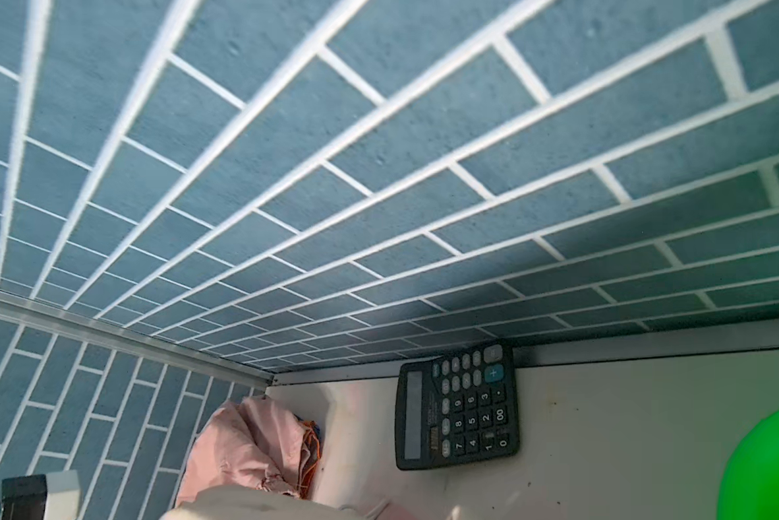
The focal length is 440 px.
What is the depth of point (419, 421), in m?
0.499
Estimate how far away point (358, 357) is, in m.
0.683
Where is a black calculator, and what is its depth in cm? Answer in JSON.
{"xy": [456, 419], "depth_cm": 47.6}
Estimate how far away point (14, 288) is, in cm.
61.7
